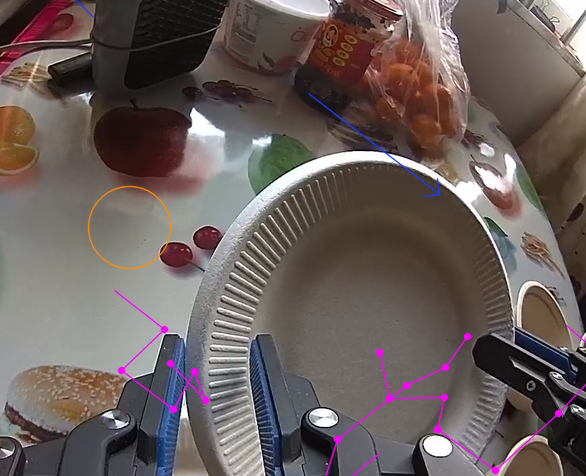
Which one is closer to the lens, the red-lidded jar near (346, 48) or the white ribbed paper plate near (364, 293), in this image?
white ribbed paper plate

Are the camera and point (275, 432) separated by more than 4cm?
yep

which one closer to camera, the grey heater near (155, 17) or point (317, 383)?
point (317, 383)

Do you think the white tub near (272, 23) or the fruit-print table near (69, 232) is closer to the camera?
fruit-print table

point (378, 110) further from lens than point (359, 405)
yep

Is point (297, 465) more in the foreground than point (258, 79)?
yep

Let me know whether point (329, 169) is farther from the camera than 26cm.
nope

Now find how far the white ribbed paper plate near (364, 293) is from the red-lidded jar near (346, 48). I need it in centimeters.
25.9

